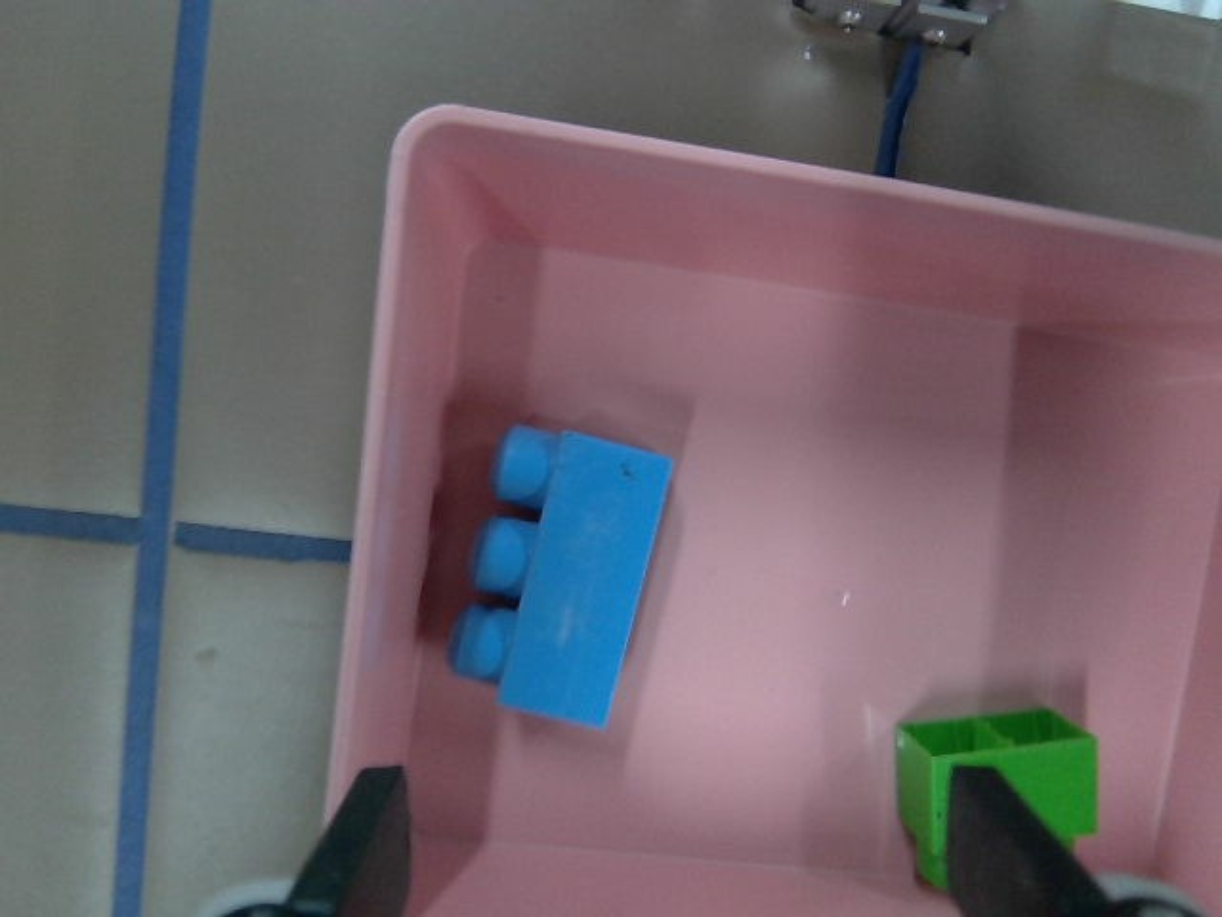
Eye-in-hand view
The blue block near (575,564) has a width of 2 inches.
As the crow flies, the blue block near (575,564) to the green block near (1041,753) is 7 inches.
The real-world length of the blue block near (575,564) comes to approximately 4 inches.
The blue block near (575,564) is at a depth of 12 inches.
